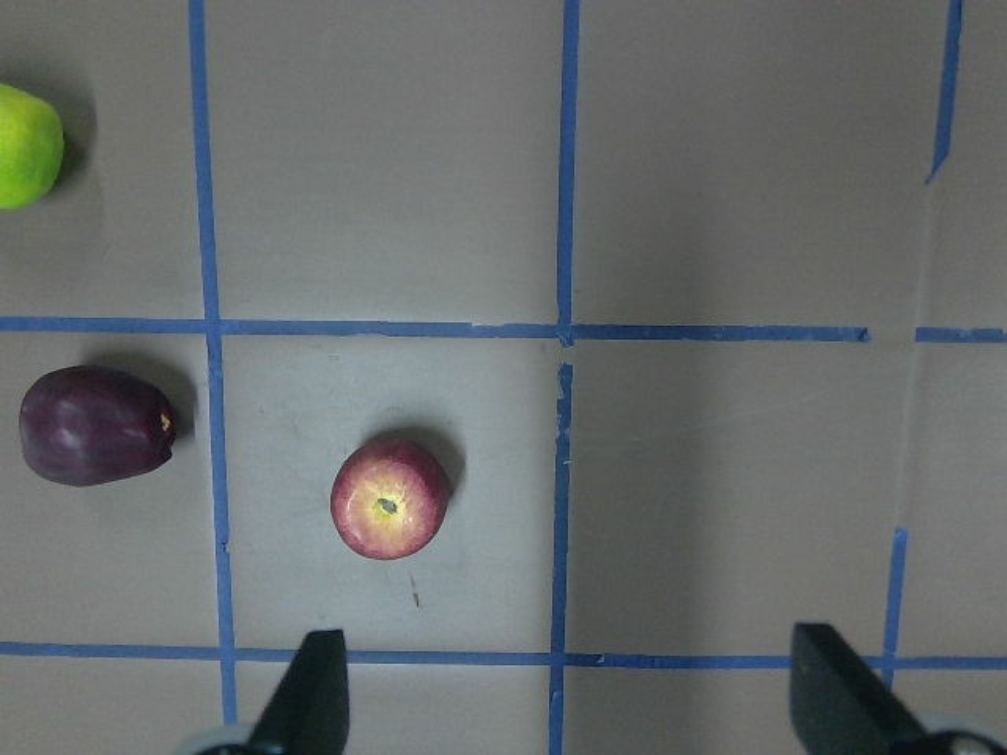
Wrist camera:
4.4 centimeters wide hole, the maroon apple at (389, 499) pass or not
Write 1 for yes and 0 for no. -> 0
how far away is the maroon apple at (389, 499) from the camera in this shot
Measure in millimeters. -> About 453 millimeters.
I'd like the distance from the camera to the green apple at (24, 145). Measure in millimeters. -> Close to 423 millimeters.
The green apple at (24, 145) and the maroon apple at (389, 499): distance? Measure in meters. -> Roughly 0.298 meters.
